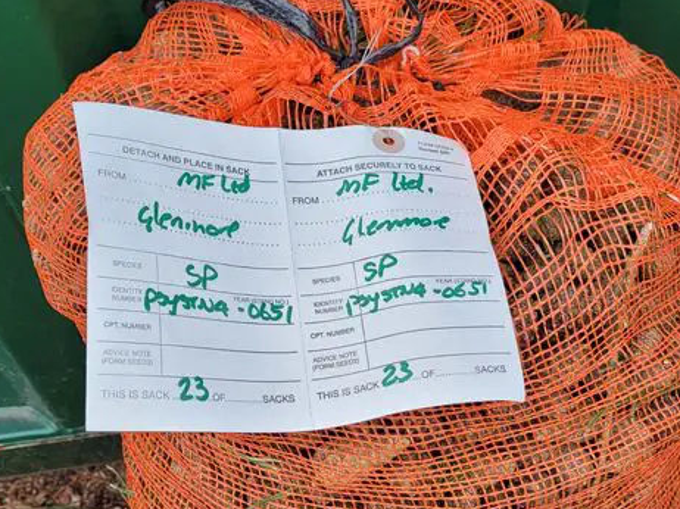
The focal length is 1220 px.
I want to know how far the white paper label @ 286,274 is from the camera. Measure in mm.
589 millimetres
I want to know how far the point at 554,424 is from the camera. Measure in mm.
594 millimetres
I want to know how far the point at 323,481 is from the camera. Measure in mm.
584 millimetres
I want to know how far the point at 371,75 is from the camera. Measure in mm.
672 millimetres
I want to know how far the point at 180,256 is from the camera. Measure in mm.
575 millimetres
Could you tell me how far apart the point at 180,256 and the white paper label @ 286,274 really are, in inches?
2.0 inches
